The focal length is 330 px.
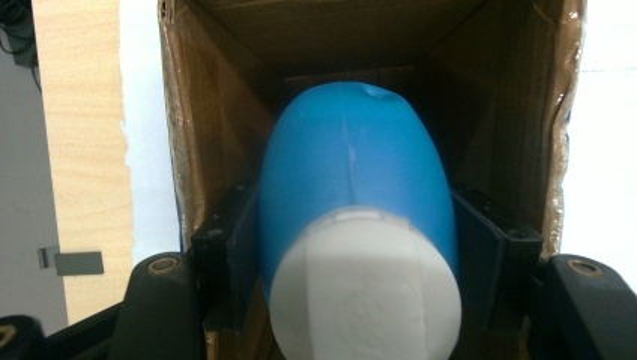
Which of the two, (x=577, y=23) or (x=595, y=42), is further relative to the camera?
(x=595, y=42)

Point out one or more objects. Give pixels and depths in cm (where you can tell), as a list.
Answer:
- white cap [364,293]: 6.1 cm
- blue bottle [353,150]

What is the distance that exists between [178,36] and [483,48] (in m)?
0.10

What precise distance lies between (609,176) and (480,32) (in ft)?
0.66

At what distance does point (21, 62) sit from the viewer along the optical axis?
1.05 meters

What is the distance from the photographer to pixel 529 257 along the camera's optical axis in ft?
0.23

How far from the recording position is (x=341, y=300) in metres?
0.06

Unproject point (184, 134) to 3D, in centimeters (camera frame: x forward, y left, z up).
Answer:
(7.5, 3.1, 1.1)

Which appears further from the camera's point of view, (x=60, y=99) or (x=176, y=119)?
(x=60, y=99)

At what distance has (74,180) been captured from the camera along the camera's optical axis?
0.29 metres

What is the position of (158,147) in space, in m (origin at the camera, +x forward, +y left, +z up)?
(0.279, 0.138, 0.028)

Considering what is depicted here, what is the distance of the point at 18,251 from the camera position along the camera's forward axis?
1.11 metres

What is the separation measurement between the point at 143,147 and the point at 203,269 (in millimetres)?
246

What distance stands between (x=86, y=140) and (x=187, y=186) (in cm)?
27.8

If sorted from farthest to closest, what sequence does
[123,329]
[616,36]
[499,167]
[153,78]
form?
[153,78] > [616,36] > [499,167] > [123,329]

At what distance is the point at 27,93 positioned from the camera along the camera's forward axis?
1.07 m

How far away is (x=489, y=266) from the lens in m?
0.08

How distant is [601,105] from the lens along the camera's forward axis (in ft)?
0.74
